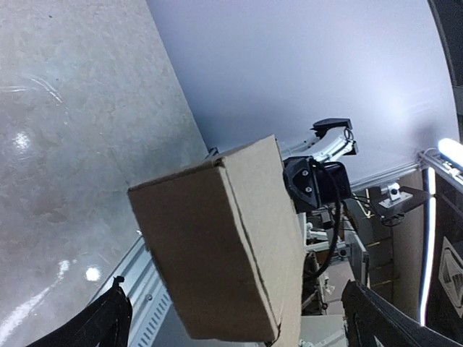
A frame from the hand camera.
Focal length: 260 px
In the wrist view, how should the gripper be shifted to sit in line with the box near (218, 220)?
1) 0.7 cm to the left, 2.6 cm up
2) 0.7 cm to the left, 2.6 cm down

1) 0.7 cm to the left, 2.6 cm up

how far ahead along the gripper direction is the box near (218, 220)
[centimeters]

2.1 cm

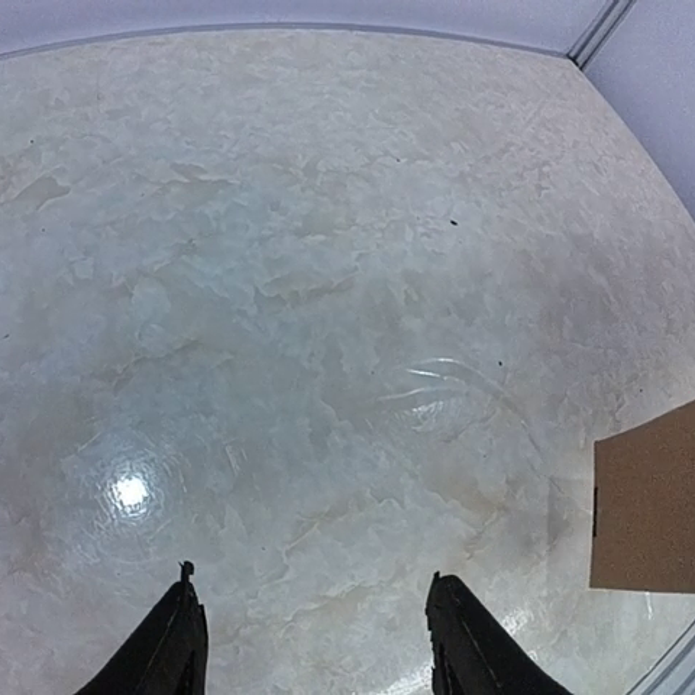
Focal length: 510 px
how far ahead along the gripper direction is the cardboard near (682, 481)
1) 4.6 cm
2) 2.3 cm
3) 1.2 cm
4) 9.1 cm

4) 9.1 cm

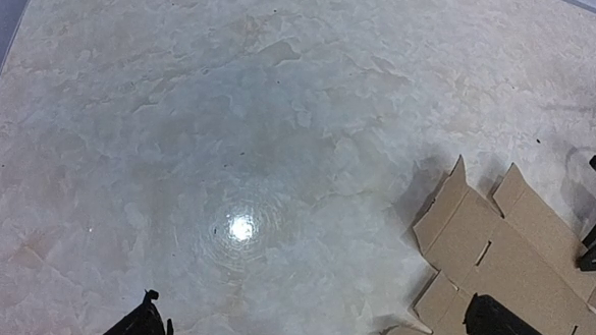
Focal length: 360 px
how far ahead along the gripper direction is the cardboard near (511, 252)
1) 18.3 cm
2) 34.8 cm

1) 18.3 cm

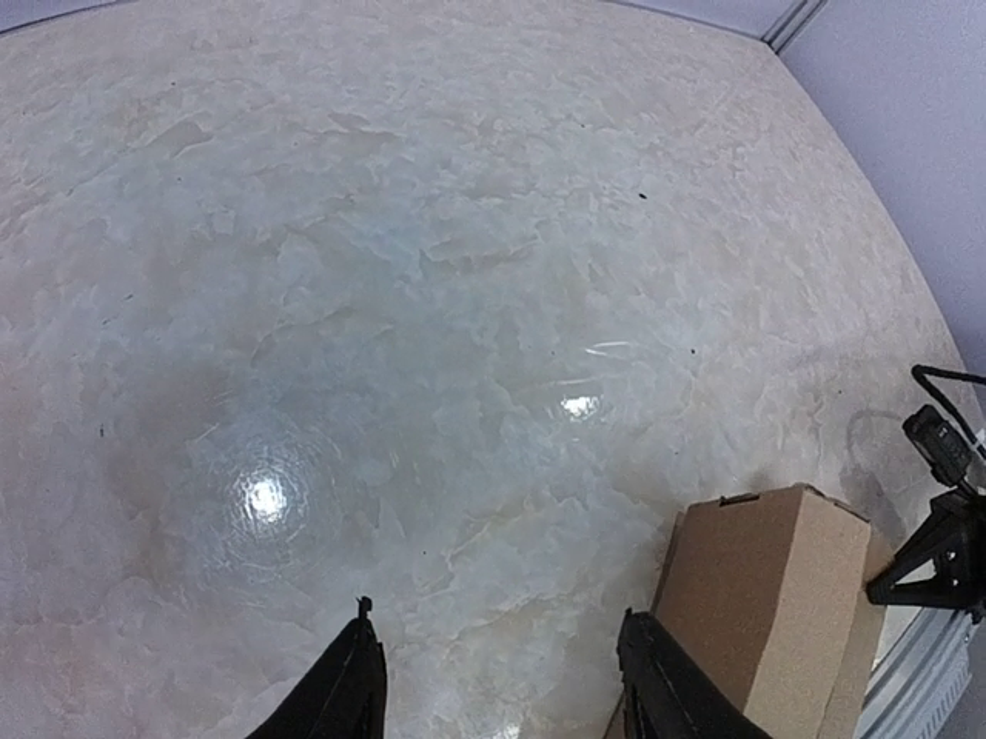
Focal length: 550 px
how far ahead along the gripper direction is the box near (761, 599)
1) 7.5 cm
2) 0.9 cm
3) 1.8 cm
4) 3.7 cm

1) 7.5 cm

